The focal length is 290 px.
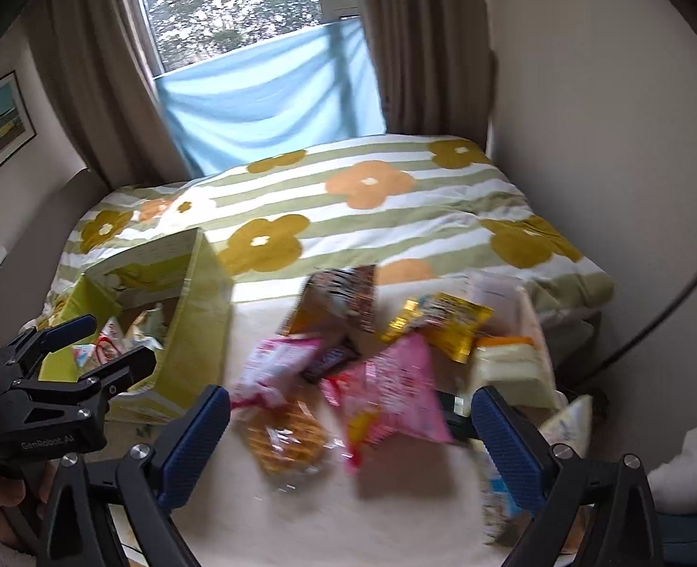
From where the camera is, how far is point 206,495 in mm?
241

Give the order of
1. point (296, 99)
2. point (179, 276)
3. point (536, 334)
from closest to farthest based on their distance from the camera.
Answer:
point (536, 334) → point (179, 276) → point (296, 99)

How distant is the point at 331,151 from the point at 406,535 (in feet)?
3.838

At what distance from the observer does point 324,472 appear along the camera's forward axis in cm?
25.5

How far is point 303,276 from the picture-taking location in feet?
2.278

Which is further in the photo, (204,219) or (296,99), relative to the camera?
(296,99)

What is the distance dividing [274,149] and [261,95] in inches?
12.33

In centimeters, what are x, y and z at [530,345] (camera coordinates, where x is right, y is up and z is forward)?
(19.5, -6.2, 26.2)

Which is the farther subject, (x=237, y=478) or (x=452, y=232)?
(x=452, y=232)

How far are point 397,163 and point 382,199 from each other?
229 mm

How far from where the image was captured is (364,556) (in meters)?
0.187

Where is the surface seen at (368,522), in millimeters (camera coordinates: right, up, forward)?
(20, -231, 214)

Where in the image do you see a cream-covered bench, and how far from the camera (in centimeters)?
[348,519], 21.8 centimeters

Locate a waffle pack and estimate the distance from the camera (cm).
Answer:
(286, 438), 26.0 cm

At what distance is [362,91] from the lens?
1206 millimetres

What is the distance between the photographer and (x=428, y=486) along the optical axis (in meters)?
0.230

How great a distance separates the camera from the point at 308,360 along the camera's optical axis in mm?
316

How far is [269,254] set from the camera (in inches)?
29.99

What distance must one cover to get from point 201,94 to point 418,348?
1.536m

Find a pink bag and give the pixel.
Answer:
(395, 396)
